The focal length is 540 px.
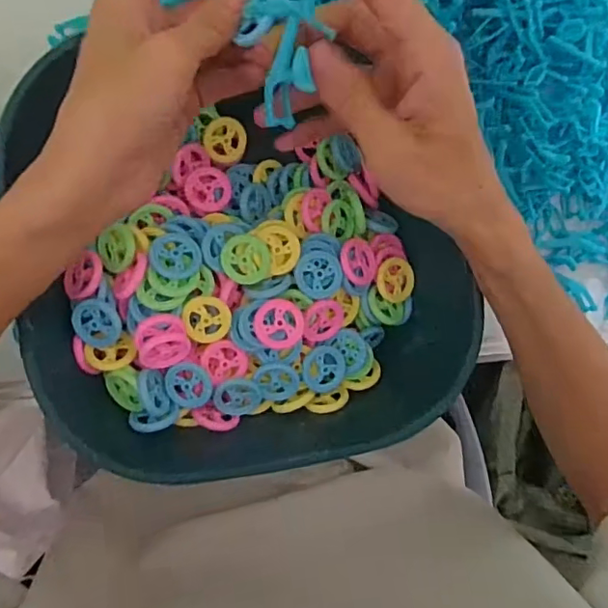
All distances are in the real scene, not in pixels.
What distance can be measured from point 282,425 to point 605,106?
33.6 centimetres

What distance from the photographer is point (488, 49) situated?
0.386 meters

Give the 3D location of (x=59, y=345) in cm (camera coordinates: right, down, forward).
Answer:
(-13.8, 2.4, 30.6)

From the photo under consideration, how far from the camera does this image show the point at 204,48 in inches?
9.30

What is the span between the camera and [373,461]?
452 millimetres

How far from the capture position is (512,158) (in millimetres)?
386

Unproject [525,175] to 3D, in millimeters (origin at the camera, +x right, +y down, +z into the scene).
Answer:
(161, -93, 394)

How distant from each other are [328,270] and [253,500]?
0.671 ft

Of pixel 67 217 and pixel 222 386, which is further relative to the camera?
pixel 222 386

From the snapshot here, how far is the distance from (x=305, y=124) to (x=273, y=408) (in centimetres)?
17.7

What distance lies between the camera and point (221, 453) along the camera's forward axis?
1.121 feet

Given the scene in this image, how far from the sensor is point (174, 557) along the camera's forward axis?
0.360 meters

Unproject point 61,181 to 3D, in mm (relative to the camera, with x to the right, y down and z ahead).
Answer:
(-99, -50, 221)

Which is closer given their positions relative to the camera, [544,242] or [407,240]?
[407,240]

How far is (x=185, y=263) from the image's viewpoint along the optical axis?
12.62 inches

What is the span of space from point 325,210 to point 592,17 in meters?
0.234

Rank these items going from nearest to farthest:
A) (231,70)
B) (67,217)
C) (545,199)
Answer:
(67,217) < (231,70) < (545,199)

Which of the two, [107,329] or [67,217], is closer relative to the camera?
[67,217]

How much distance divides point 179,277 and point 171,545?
189 millimetres

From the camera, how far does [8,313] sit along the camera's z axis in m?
0.268

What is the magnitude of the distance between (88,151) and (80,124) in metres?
0.013

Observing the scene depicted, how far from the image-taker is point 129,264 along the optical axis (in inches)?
12.39

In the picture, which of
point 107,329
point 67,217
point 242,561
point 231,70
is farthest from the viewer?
point 242,561
